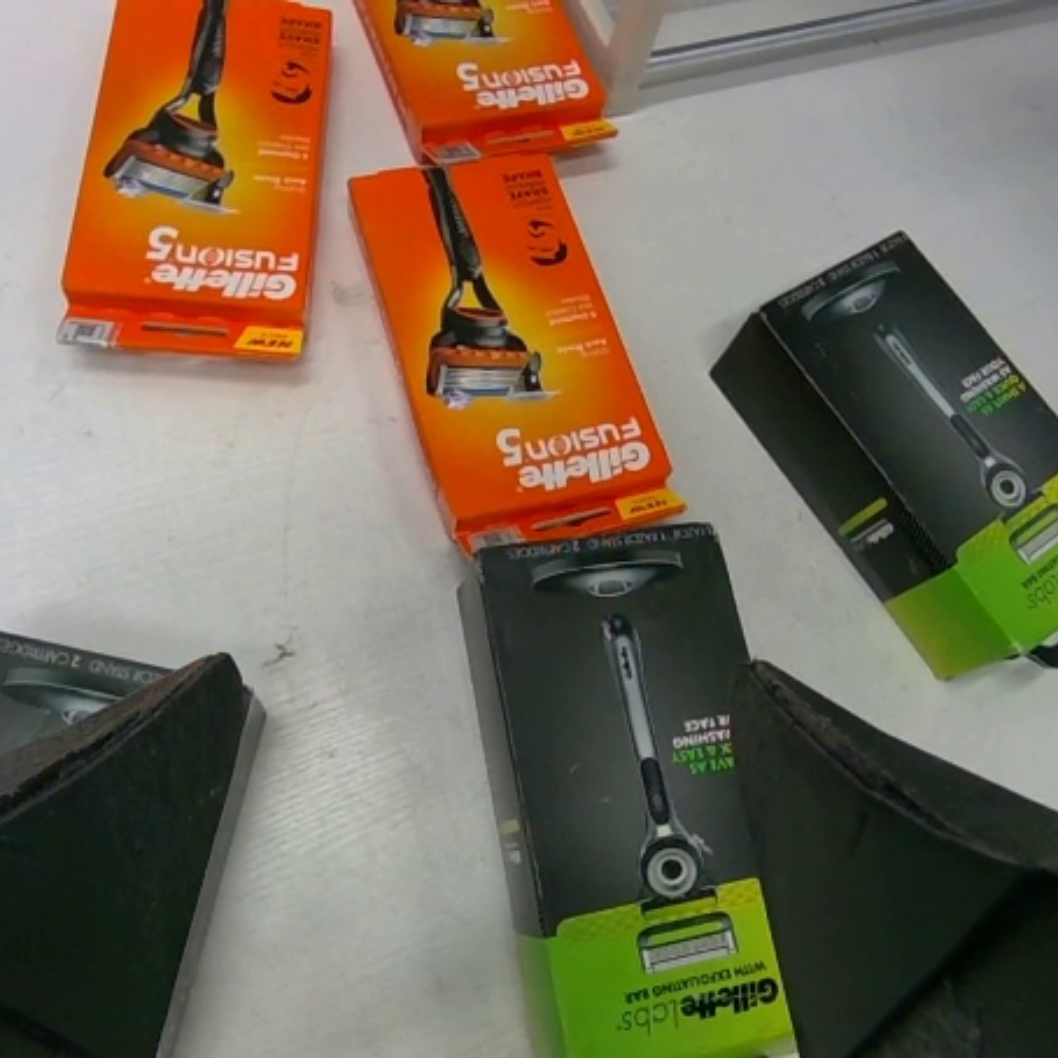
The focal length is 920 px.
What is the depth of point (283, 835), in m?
0.34
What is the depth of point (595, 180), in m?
0.47
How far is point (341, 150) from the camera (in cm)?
44.8
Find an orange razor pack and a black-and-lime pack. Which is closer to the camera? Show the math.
Orange razor pack: at (490, 75), depth ≈ 44.9 cm
Black-and-lime pack: at (926, 453), depth ≈ 38.6 cm
Compare the depths: 38.6 < 44.9
Answer: black-and-lime pack
